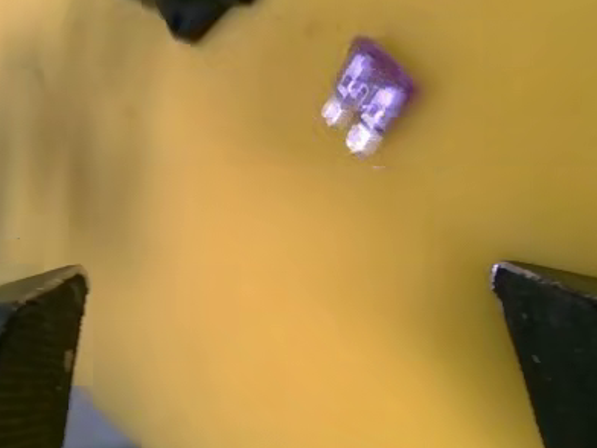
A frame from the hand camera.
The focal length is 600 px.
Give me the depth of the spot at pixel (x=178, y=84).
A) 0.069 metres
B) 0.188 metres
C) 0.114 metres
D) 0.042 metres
B

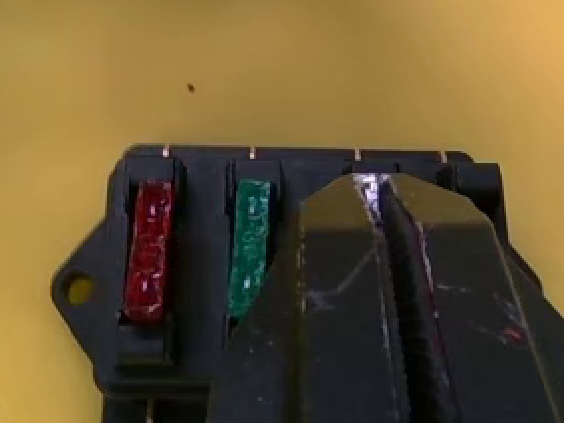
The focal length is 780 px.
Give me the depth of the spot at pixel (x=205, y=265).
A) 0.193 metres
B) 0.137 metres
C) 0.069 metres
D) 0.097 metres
B

